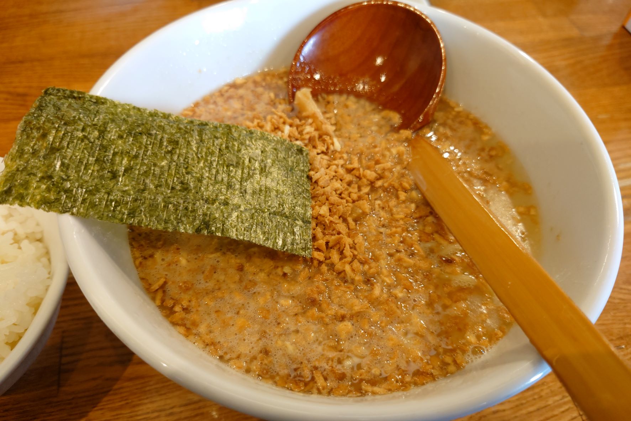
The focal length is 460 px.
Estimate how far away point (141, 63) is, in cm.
19.5
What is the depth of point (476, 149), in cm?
20.8
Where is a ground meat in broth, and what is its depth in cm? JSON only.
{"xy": [356, 263], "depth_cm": 17.3}
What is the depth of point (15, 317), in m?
0.162
